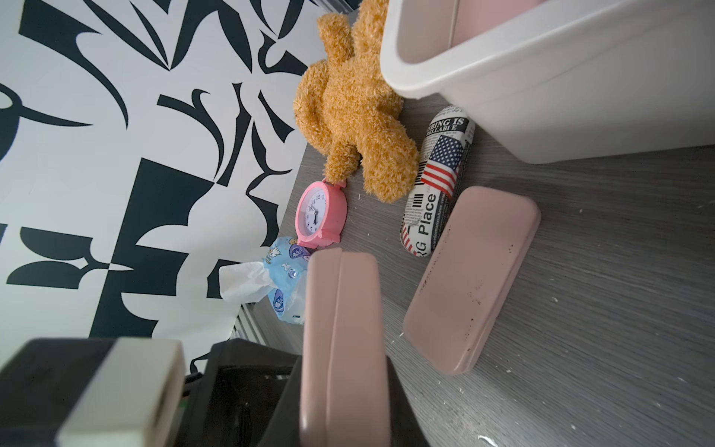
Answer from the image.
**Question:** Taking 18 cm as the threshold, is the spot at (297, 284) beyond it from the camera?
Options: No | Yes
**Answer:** Yes

